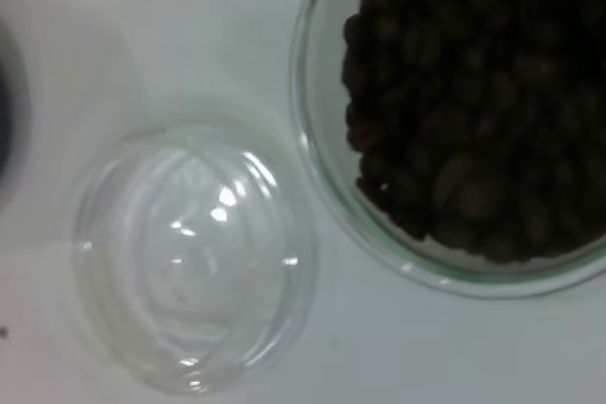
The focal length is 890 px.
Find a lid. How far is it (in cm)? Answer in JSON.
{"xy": [194, 240], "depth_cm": 29.4}
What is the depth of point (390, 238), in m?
0.191
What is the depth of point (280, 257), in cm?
28.1
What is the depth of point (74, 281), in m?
0.314
